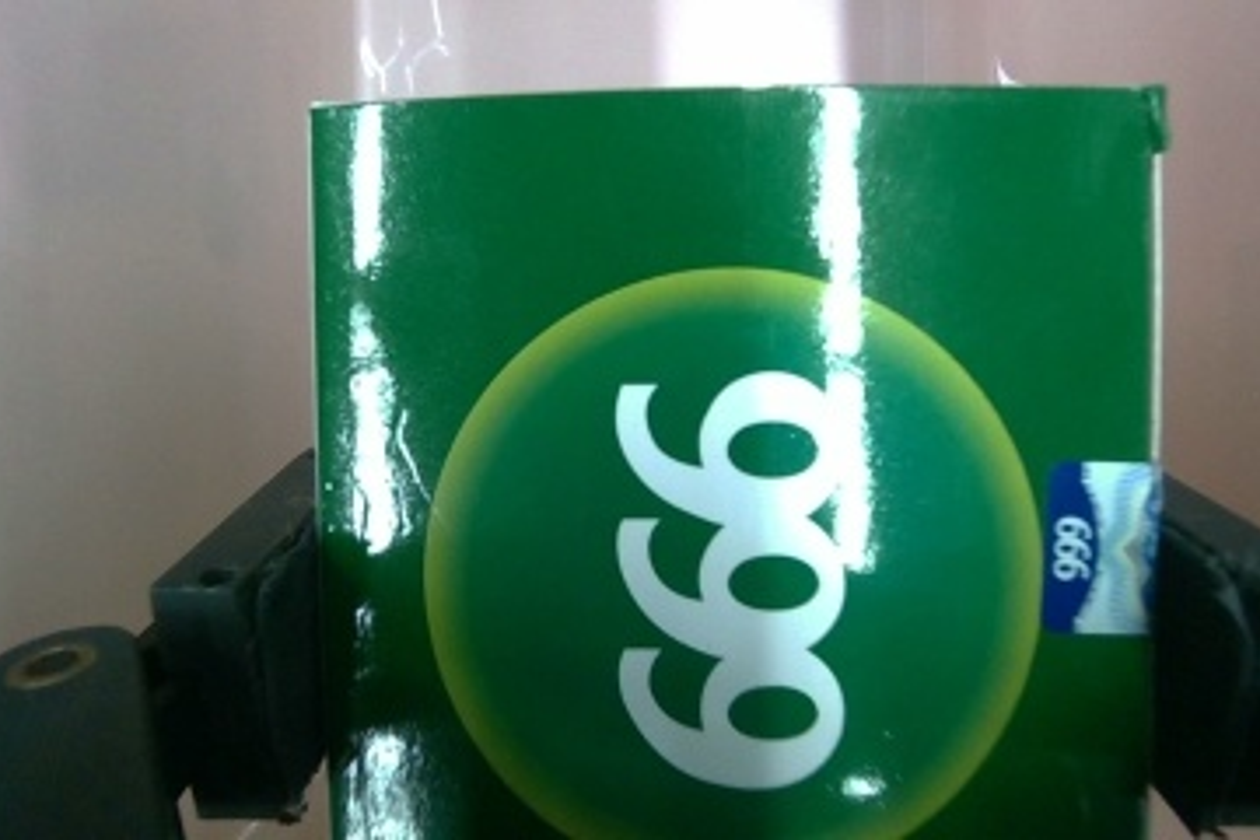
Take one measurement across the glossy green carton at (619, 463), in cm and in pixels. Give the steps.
True span ≈ 7.5 cm
Opposite edges: (320, 463), (1149, 463)
Span in pixels = 1149 - 320 = 829 px
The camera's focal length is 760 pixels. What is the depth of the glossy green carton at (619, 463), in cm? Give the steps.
Depth = focal length × true span / span in pixels = 760 × 7.5 / 829 = 6.9 cm
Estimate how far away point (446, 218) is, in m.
0.067
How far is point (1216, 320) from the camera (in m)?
0.201
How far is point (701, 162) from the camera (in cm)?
6.6
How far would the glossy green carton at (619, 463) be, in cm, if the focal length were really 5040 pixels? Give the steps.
Depth = focal length × true span / span in pixels = 5040 × 7.5 / 829 = 45.6 cm
